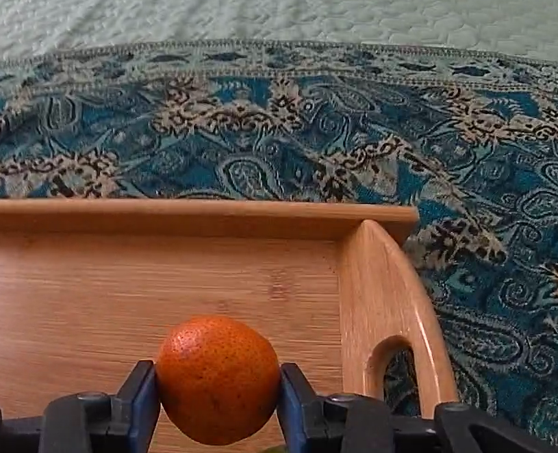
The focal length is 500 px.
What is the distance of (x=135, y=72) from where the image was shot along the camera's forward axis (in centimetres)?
43.2

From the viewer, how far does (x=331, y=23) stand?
20.91 inches

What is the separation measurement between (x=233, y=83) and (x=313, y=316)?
0.24 meters

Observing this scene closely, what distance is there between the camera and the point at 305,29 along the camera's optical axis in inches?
20.32

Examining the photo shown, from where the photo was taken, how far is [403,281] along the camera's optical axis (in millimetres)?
211

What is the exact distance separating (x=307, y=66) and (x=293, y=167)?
5.99 inches

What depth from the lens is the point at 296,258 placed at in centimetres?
25.7

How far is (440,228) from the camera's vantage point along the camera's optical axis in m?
0.27

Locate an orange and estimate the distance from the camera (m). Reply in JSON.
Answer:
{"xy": [216, 388], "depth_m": 0.123}

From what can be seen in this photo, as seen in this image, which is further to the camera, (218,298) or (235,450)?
(218,298)

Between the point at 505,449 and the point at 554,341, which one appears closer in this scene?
the point at 505,449

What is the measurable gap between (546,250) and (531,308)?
0.05 m

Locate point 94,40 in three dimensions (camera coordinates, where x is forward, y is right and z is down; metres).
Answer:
(0.507, -0.196, -0.207)

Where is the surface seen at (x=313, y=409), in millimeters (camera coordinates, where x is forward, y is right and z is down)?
(104, 8, 39)

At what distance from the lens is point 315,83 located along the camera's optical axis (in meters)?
0.41

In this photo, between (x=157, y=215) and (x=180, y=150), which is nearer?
(x=157, y=215)

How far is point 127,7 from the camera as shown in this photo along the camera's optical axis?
1.929ft

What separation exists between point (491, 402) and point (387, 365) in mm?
51
